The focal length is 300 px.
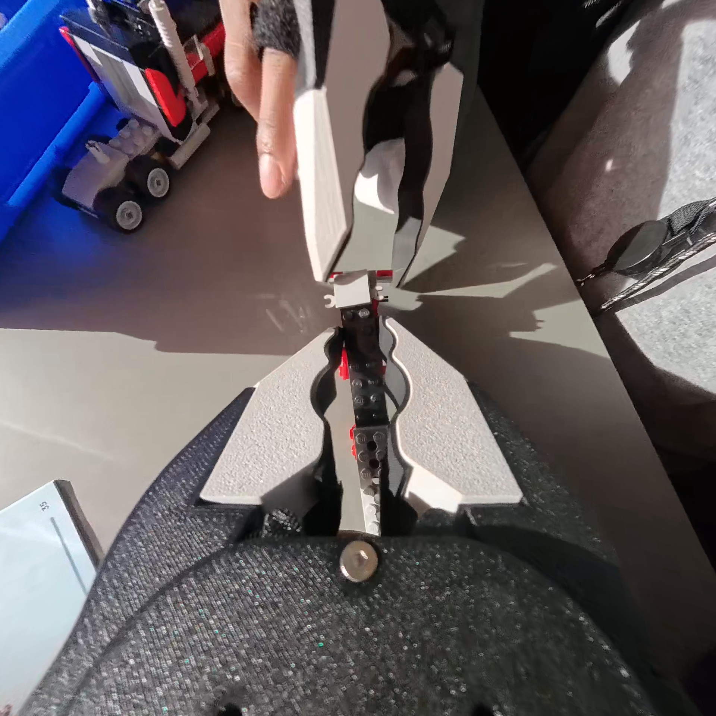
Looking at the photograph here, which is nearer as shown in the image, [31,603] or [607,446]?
[31,603]

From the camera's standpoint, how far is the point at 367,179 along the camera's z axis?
18.1 centimetres

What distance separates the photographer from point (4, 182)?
0.439 ft

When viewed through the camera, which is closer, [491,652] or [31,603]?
[491,652]

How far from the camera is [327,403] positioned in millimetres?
110

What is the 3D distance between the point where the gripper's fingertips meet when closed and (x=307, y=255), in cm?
5.8

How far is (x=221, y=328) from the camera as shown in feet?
0.521

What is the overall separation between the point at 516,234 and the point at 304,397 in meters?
0.185

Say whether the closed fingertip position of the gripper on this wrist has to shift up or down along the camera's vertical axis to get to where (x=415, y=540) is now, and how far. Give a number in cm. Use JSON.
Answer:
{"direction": "down", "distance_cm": 4.8}

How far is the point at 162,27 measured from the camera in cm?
12.9

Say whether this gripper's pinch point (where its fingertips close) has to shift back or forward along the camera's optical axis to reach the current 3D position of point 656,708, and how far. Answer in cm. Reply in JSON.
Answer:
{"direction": "back", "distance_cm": 11.3}

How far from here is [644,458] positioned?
168mm

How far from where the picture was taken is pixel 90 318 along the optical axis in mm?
152

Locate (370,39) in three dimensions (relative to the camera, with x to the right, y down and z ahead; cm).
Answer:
(0.4, -11.2, 10.6)

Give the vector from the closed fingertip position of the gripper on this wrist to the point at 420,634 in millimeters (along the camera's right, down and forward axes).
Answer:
(9, 55, -110)

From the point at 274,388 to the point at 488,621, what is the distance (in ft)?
0.240

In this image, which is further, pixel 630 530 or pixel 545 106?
pixel 545 106

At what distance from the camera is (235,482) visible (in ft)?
0.219

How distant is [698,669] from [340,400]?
21.4 centimetres

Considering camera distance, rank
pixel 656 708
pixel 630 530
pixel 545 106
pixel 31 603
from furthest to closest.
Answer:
pixel 545 106 > pixel 630 530 > pixel 31 603 > pixel 656 708

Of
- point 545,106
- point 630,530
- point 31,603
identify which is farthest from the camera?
point 545,106

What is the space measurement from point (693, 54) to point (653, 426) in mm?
231

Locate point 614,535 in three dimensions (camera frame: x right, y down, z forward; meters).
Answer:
(0.133, 0.092, 0.155)

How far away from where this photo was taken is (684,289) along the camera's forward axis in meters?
0.176

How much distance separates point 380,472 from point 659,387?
212mm

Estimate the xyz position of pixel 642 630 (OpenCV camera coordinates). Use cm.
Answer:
(4.3, 4.2, 4.6)

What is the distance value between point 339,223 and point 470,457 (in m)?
0.098
